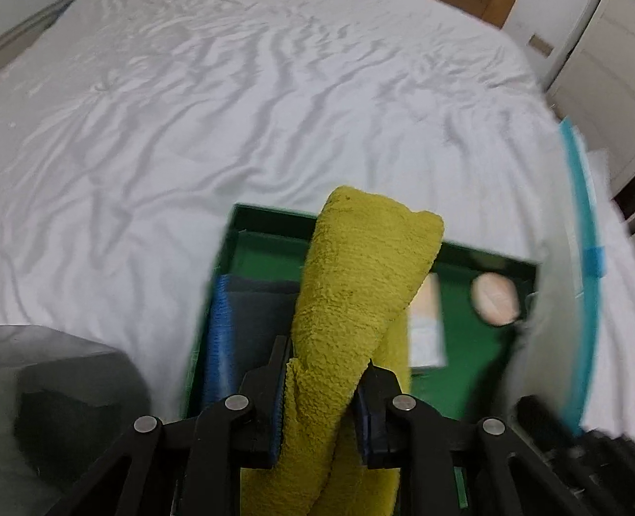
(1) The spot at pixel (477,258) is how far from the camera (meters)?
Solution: 0.245 meters
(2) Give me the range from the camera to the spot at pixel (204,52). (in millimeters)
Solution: 384 millimeters
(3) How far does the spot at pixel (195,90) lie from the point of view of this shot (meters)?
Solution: 0.314 meters
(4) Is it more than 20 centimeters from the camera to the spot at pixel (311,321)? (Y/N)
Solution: N
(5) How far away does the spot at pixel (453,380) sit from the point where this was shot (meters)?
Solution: 0.205 meters
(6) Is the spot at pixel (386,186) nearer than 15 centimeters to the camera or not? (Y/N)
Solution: N
